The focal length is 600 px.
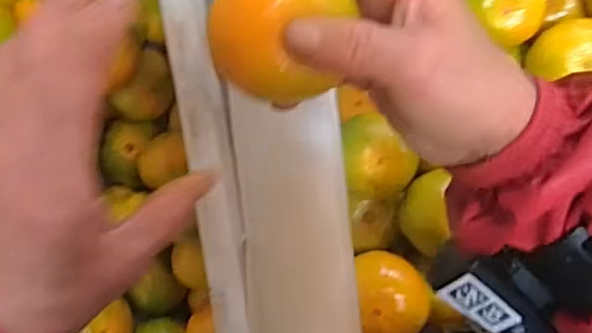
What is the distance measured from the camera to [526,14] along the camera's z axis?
1.422 ft

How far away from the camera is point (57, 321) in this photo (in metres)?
0.231

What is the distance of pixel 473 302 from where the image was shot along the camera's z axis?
0.316m

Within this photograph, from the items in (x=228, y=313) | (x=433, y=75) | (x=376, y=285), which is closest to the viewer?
(x=433, y=75)

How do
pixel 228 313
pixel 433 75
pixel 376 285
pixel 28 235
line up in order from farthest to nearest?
pixel 376 285 → pixel 228 313 → pixel 433 75 → pixel 28 235

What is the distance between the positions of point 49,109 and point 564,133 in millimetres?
204

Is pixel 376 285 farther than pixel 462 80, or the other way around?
pixel 376 285

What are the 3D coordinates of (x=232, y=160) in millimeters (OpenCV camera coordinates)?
(-35, -3, 324)

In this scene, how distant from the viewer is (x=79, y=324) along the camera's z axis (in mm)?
238

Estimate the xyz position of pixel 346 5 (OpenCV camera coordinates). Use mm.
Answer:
(22, -72, 267)

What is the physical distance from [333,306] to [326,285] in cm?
1.3

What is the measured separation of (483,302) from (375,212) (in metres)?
0.169

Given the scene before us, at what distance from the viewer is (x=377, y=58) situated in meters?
0.243

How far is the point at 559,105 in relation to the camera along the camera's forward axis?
0.263 meters

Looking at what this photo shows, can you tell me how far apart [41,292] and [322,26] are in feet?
0.501

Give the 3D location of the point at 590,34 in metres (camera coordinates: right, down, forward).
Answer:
(0.206, -0.094, 0.438)

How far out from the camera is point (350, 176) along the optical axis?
1.436ft

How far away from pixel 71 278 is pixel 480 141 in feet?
0.578

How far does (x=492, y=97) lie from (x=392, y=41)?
0.046 metres

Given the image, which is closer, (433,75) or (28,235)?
(28,235)

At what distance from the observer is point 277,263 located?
1.237 feet

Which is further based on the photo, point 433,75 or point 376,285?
point 376,285

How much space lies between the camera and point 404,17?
0.258 metres
